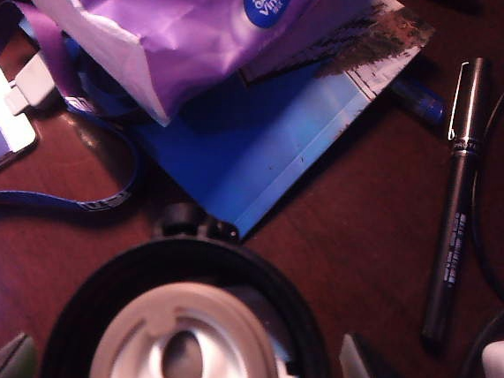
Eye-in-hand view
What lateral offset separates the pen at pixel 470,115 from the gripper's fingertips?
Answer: right by 12.3 cm
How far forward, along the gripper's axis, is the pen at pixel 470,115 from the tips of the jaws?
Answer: 12.3 cm
